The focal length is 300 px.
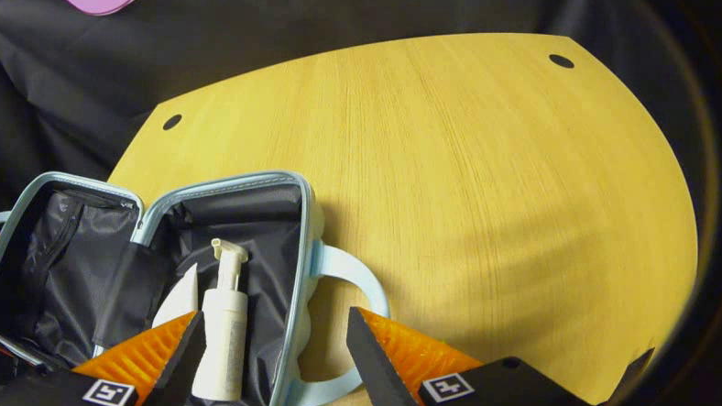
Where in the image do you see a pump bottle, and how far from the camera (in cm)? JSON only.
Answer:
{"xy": [224, 336], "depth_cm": 20.8}

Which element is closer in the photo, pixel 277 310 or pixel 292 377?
pixel 292 377

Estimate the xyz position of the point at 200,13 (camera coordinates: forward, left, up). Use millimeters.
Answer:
(424, 296, 458)

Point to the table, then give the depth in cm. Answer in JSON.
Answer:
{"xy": [493, 208], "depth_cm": 30.1}

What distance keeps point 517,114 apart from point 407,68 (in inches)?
8.61

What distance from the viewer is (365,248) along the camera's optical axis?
0.986 feet

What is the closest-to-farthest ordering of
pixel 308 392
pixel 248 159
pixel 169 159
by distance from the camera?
pixel 308 392, pixel 248 159, pixel 169 159

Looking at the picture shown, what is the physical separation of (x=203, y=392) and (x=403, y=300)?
0.201 metres

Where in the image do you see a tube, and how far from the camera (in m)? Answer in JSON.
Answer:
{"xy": [178, 300], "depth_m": 0.247}

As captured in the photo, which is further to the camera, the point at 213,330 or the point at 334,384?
the point at 213,330

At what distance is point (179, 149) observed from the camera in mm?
475

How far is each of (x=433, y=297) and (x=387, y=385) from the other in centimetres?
18.4

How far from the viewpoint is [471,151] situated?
0.348 m

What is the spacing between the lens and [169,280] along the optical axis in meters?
0.277

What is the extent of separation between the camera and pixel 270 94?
0.507 meters

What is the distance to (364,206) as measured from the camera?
33.0 centimetres

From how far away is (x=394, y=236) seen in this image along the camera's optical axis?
0.304 m

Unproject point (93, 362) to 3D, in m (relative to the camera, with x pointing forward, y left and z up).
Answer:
(0.058, 0.089, -0.070)

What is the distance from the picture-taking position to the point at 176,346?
90 millimetres

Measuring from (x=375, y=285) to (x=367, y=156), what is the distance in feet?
0.669
